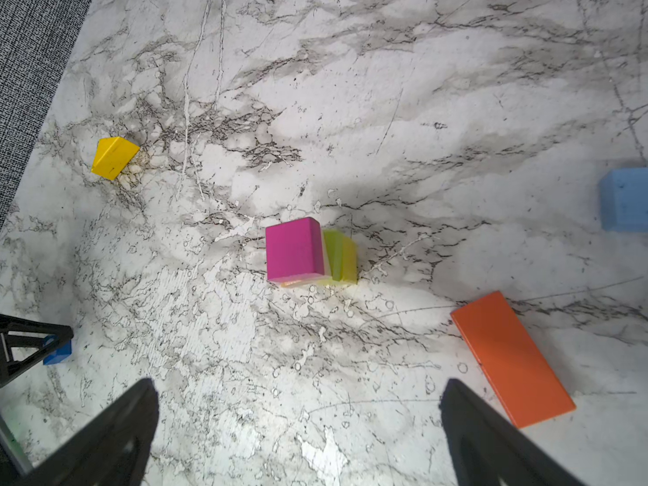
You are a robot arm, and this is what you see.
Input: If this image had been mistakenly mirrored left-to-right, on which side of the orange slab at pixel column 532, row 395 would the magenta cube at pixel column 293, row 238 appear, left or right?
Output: right
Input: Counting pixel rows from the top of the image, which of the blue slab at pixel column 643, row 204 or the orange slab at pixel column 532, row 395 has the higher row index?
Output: the orange slab
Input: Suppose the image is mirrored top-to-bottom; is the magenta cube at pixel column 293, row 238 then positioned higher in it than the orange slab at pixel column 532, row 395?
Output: no
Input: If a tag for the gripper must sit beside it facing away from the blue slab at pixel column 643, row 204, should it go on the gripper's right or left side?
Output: left
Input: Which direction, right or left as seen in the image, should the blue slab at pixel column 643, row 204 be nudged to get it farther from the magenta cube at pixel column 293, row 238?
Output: right
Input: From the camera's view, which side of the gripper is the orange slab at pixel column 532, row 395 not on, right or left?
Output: left
